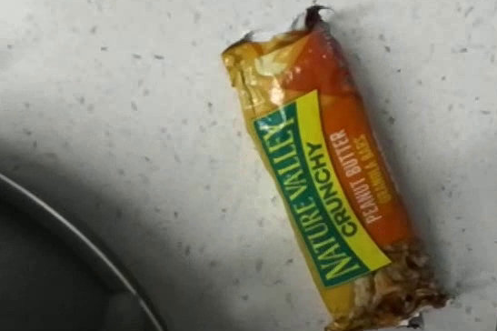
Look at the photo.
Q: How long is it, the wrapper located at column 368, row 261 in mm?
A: 111 mm
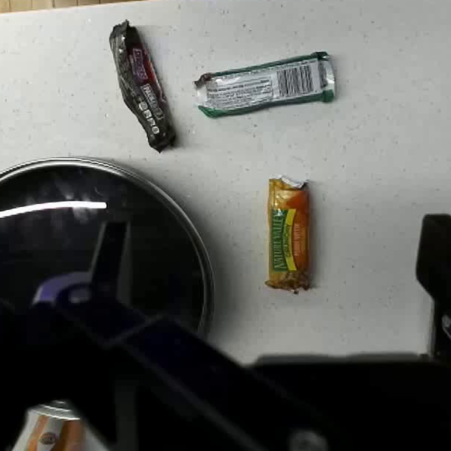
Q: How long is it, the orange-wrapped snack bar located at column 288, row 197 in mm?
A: 113 mm
